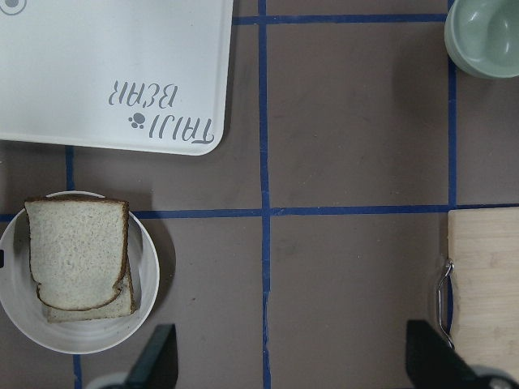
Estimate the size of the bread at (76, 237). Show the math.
Physical size ≈ 13.8 cm
Edges: (76, 197), (76, 310)
Size in pixels = 310 - 197 = 113 px
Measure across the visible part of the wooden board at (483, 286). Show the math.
Physical size ≈ 19.5 cm
Edges: (483, 209), (483, 365)
Size in pixels = 365 - 209 = 156 px
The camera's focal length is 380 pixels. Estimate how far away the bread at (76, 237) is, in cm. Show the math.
Distance from the camera = focal length × physical size / size in pixels = 380 × 13.8 / 113 = 46.4 cm
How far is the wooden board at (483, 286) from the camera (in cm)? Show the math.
Distance from the camera = focal length × physical size / size in pixels = 380 × 19.5 / 156 = 47.5 cm
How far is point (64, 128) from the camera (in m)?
0.468
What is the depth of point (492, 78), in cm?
41.7
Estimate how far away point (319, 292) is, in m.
0.481
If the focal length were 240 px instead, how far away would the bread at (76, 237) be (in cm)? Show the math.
Distance from the camera = focal length × physical size / size in pixels = 240 × 13.8 / 113 = 29.3 cm
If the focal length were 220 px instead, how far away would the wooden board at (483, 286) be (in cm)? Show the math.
Distance from the camera = focal length × physical size / size in pixels = 220 × 19.5 / 156 = 27.5 cm
